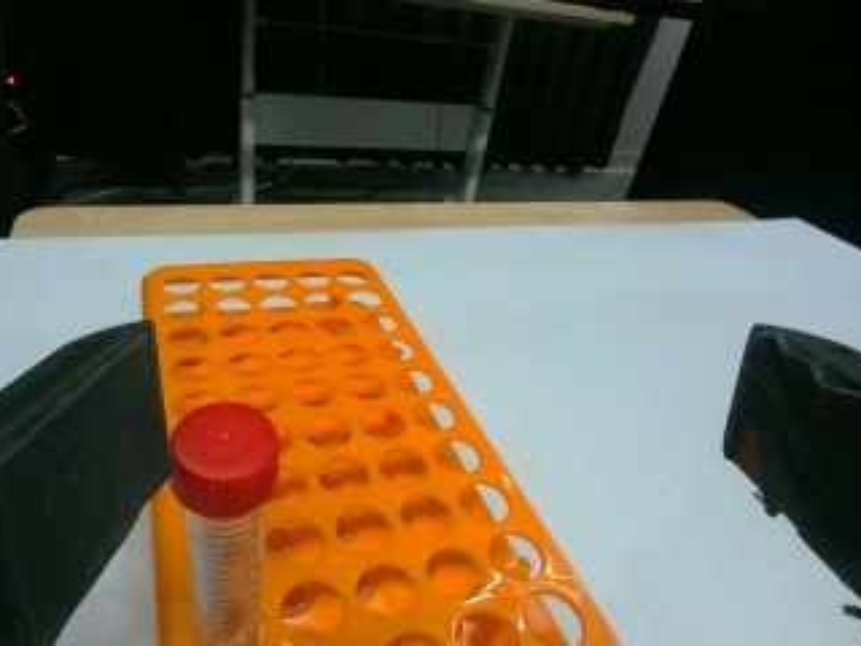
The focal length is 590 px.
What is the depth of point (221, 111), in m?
1.974
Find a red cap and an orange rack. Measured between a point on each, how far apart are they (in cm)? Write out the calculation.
Red cap: pixel (224, 437), depth ≈ 11.3 cm
Orange rack: pixel (415, 558), depth ≈ 18.3 cm
Difference across the image ≈ 6.5 cm
Depth difference = 18.3 - 11.3 = 7.0 cm
Total distance = √(difference across the image² + depth difference²) = √(6.5² + 7.0²) = 9.6 cm
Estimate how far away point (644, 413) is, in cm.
33.9
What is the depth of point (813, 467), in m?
0.072
